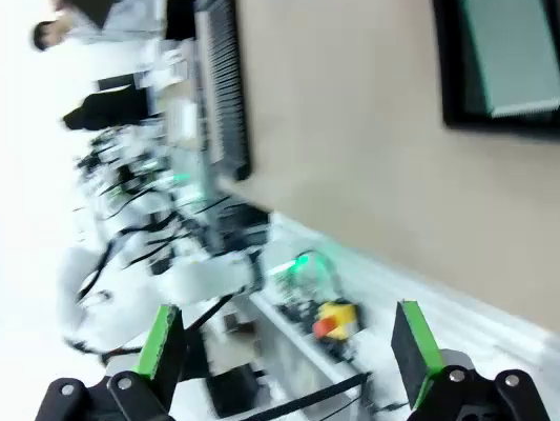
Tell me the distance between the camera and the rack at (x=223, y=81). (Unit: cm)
88.5 centimetres
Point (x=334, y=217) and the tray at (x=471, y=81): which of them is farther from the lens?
point (x=334, y=217)
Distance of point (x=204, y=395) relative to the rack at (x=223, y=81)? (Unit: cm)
321.5 centimetres
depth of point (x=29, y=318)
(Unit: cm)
440.8 centimetres
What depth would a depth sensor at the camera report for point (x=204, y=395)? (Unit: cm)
326.6 centimetres
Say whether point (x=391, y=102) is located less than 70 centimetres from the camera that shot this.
yes
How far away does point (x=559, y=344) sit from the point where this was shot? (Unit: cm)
37.3 centimetres
